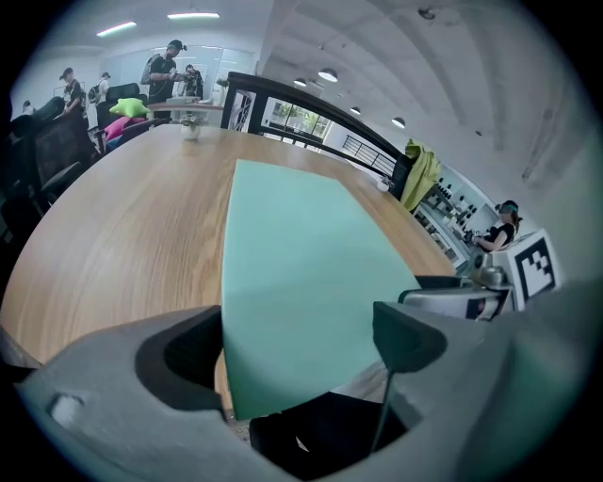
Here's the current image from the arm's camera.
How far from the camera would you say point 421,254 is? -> 0.347 m
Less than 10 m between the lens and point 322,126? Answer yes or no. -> Yes
